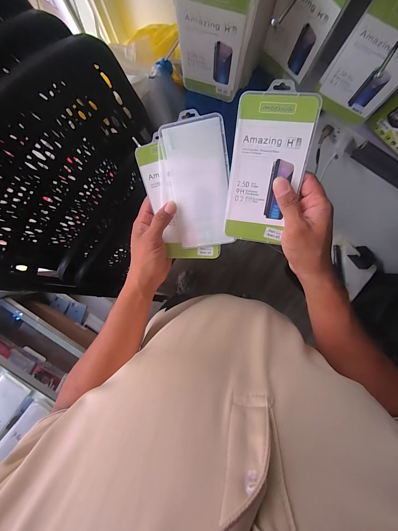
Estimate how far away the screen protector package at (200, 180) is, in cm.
35.2
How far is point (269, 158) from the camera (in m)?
0.30
